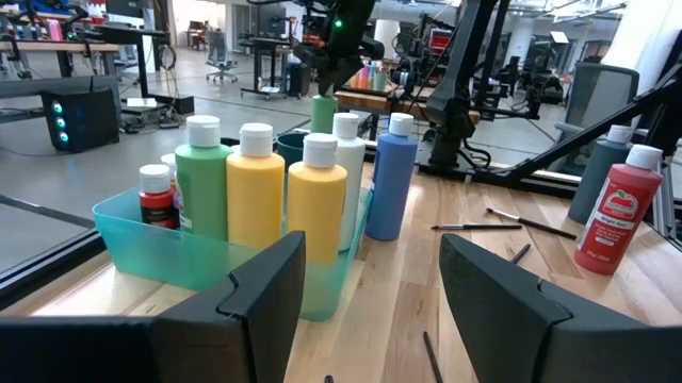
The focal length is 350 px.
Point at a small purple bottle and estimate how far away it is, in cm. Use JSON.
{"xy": [396, 148], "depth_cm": 42.0}
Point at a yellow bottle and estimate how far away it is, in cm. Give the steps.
Location: (254, 165)
Opposite edges: (255, 123), (255, 248)
Span in pixels = 248 - 123 = 125 px
True span ≈ 11.2 cm
Depth = focal length · true span / span in pixels = 350 · 11.2 / 125 = 31.4 cm
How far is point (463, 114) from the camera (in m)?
0.688
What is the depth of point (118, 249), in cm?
35.0
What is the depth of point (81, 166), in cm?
257.2
